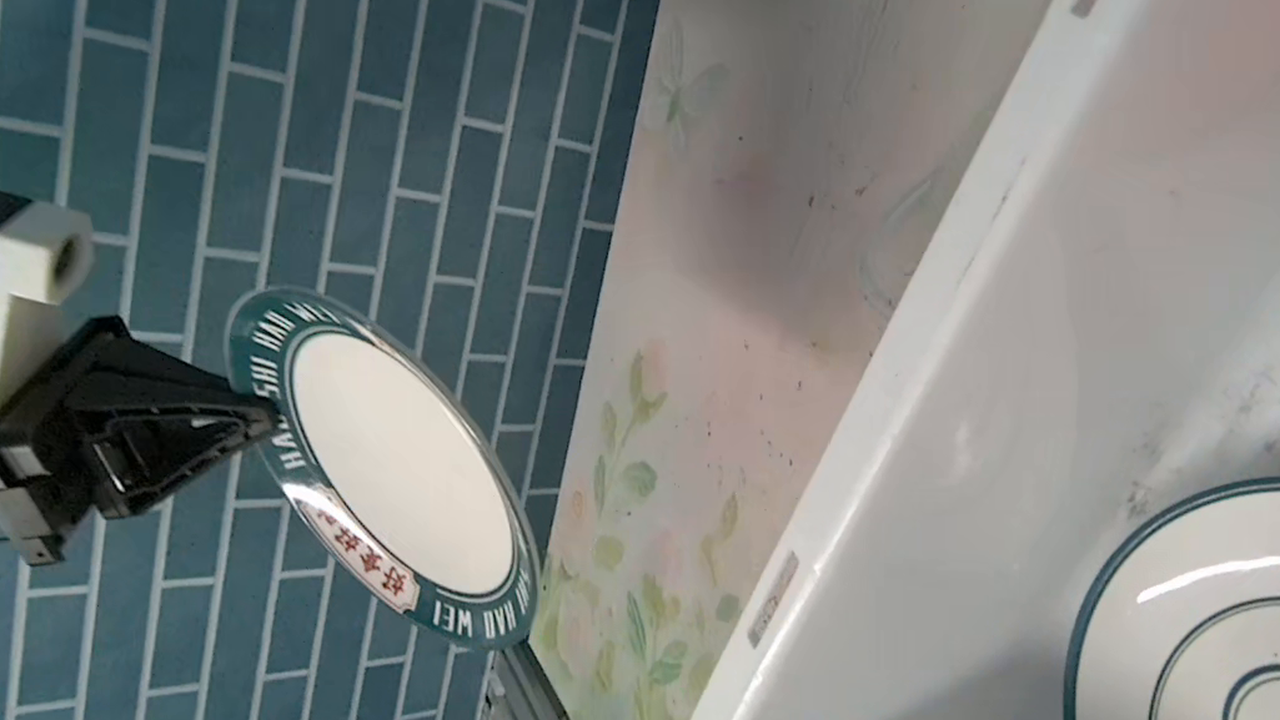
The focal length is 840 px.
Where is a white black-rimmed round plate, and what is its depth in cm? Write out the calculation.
Pixel: (380, 461)
Endpoints: (251, 294), (518, 640)
Size in pixels = √((518 − 251)² + (640 − 294)²) = 437 px
Actual size ≈ 17.7 cm
Distance = focal length × actual size / size in pixels = 840 × 17.7 / 437 = 34.0 cm
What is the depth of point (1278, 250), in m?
0.277
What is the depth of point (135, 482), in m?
0.377
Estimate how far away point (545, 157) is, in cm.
72.8
